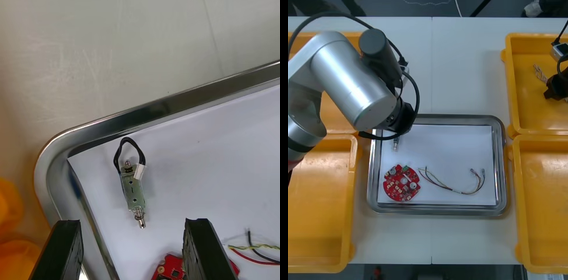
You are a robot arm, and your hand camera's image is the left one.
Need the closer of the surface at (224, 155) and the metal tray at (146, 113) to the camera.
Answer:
Should be the metal tray at (146, 113).
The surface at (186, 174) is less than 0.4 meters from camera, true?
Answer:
yes
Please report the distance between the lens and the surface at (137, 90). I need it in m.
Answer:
Close to 0.175 meters.
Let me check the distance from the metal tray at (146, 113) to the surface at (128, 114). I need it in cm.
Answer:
1.2 centimeters or so.
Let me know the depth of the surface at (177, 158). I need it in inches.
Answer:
Around 7.5 inches.
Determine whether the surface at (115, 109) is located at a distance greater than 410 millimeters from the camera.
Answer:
no
